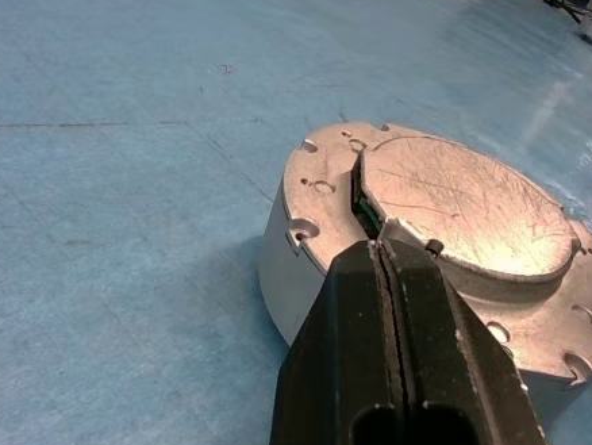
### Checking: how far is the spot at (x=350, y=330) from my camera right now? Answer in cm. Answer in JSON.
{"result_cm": 7.0}

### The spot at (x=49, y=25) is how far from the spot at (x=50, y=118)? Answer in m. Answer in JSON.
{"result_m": 0.075}

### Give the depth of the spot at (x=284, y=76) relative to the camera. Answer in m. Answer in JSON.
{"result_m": 0.266}

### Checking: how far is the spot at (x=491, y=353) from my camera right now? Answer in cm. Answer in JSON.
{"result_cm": 6.7}

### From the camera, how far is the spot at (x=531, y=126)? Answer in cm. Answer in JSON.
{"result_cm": 34.0}

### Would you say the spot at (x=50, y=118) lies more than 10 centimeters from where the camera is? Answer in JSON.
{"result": true}

